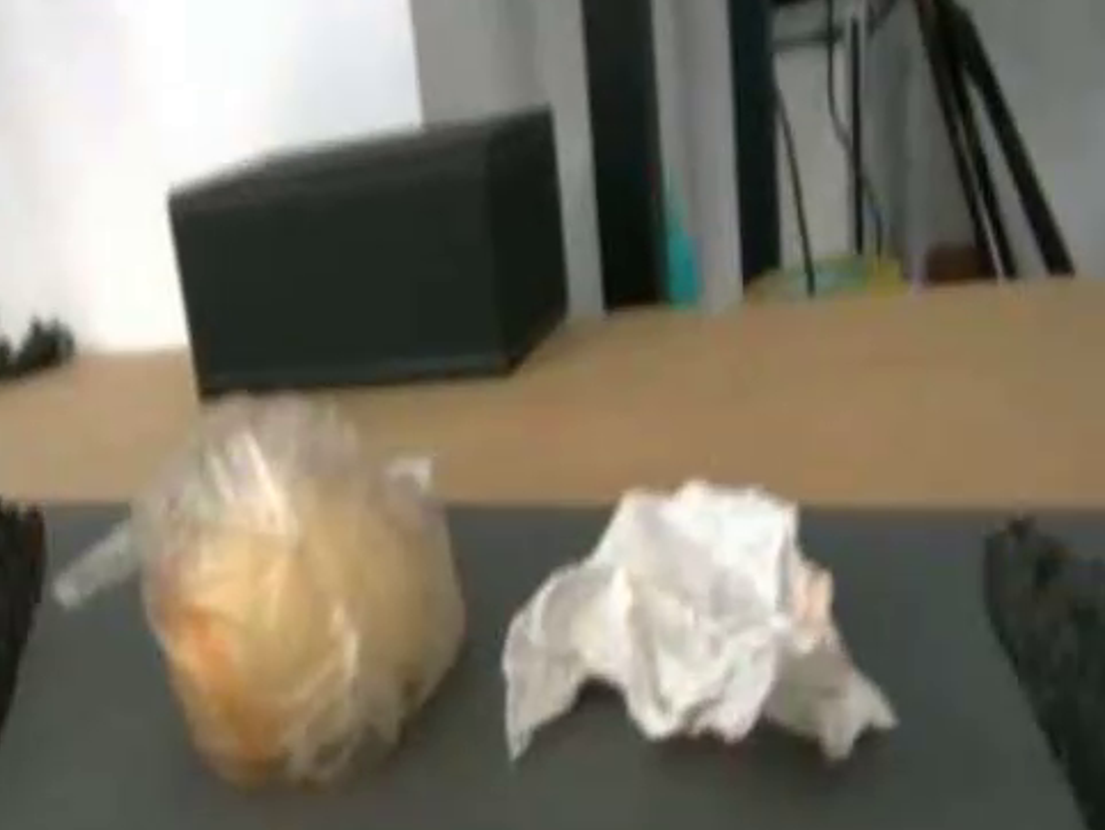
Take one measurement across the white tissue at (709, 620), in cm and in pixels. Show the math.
Physical span ≈ 8.0 cm
Edges: (514, 620), (831, 620)
Span in pixels = 831 − 514 = 317 px
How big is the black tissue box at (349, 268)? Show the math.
Physical span ≈ 22.2 cm
Edges: (185, 295), (561, 234)
Span in pixels = √((561 − 185)² + (295 − 234)²) = 381 px
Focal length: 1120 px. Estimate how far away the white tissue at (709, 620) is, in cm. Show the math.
Depth = focal length × physical span / span in pixels = 1120 × 8.0 / 317 = 28.3 cm
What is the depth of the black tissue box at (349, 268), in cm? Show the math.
Depth = focal length × physical span / span in pixels = 1120 × 22.2 / 381 = 65.3 cm
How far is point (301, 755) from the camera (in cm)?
27.6
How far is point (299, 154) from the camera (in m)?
0.688
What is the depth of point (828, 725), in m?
0.259
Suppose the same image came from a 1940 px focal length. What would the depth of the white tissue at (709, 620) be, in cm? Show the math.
Depth = focal length × physical span / span in pixels = 1940 × 8.0 / 317 = 49.0 cm
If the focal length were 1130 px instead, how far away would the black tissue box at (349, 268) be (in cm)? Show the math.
Depth = focal length × physical span / span in pixels = 1130 × 22.2 / 381 = 65.8 cm
